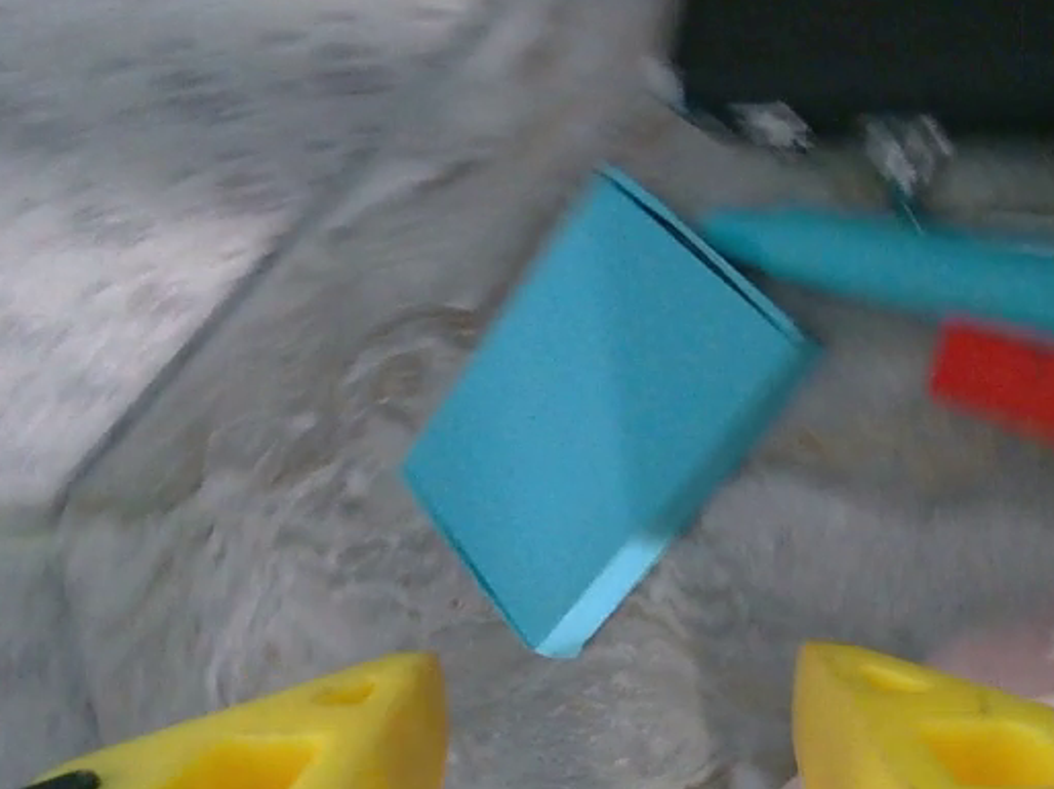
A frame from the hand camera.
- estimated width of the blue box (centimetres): 13.8
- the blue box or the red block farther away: blue box
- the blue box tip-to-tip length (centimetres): 19.6
